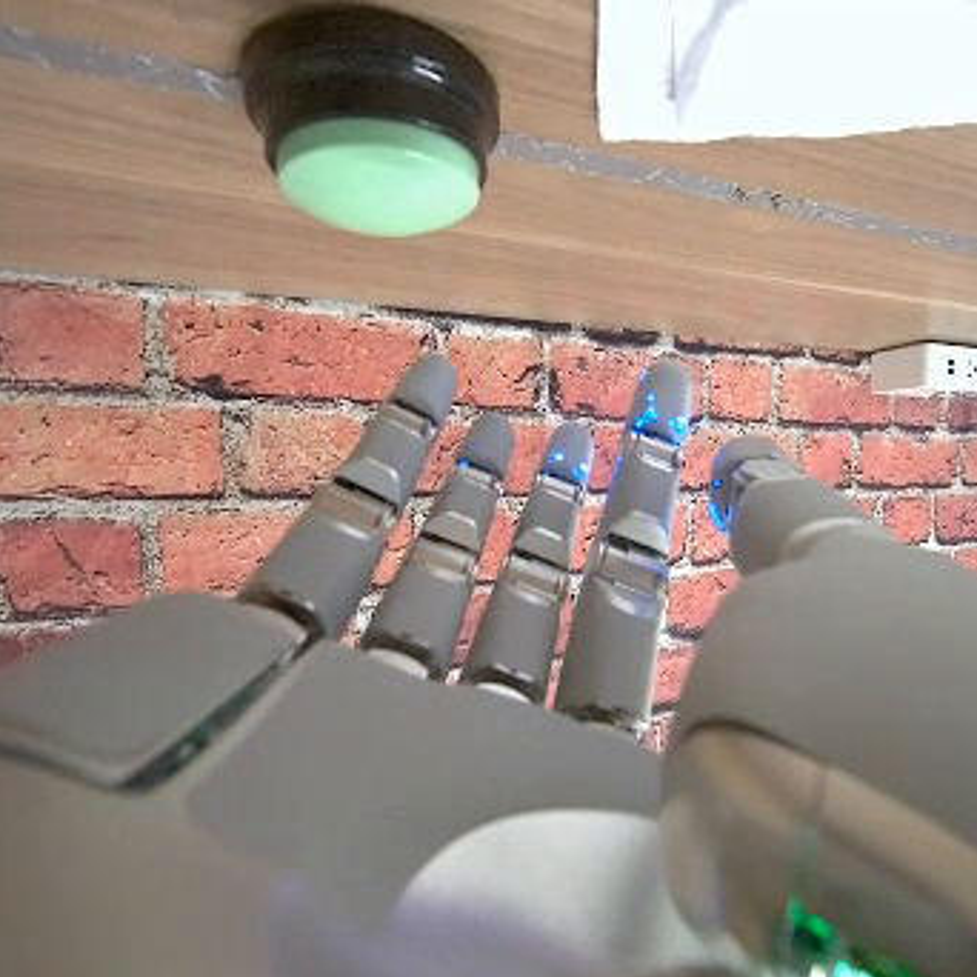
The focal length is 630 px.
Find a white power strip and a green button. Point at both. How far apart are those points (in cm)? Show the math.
White power strip: at (927, 367), depth ≈ 68.1 cm
Green button: at (375, 172), depth ≈ 21.3 cm
Gap in the image plane ≈ 46.3 cm
Depth gap = 68.1 - 21.3 = 46.8 cm
Straight-line distance = √(gap in the image plane² + depth gap²) = √(46.3² + 46.8²) = 65.8 cm
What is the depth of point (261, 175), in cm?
28.4
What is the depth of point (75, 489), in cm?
41.9
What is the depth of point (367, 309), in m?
0.49
